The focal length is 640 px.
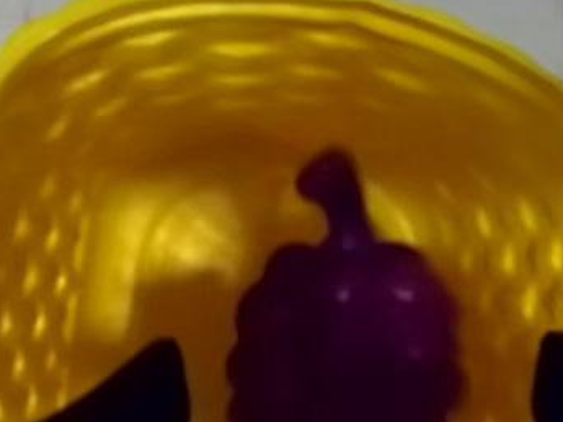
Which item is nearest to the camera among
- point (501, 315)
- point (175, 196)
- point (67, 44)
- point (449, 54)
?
point (67, 44)

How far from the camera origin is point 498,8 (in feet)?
0.95

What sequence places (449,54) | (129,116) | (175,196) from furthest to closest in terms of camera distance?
(175,196)
(129,116)
(449,54)

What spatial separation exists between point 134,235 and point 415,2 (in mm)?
166

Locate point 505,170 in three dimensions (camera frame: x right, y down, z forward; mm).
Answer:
(79, -15, 214)

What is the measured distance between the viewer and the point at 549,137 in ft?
0.62

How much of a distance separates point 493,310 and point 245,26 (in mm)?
139

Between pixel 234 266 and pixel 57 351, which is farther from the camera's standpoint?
pixel 234 266

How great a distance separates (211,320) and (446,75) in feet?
0.42

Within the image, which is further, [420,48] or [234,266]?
[234,266]

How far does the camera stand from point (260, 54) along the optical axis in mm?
193

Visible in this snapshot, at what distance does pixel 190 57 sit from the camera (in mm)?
188

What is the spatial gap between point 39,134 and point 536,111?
14.8cm

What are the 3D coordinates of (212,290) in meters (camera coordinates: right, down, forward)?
(-0.027, 0.031, 0.247)

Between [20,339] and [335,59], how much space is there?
12.9 centimetres

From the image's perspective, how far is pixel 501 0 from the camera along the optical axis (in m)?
0.29

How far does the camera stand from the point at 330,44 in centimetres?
18.9

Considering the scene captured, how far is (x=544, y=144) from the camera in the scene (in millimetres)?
191

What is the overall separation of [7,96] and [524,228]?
17.4 cm

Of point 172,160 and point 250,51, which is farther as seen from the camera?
point 172,160

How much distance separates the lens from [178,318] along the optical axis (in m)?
0.24

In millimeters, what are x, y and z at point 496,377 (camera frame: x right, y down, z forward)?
(78, 62, 219)

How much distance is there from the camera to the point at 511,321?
0.22 metres
